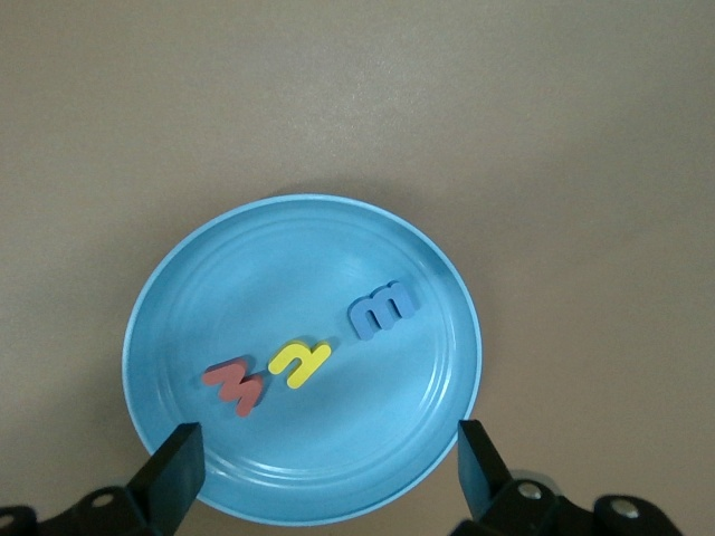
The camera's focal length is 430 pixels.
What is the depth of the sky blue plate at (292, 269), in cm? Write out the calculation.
Physical size ~ 19.4 cm
Opposite edges: (178, 244), (428, 473)
Apparent size = sqrt((428 - 178)**2 + (473 - 244)**2) = 339 px
Depth = focal length * physical size / apparent size = 430 * 19.4 / 339 = 24.6 cm
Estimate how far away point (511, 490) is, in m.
0.105
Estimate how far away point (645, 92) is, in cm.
25.4
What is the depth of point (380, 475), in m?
0.268
